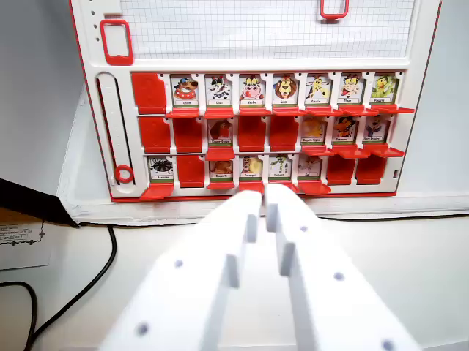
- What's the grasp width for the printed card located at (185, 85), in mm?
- 24 mm
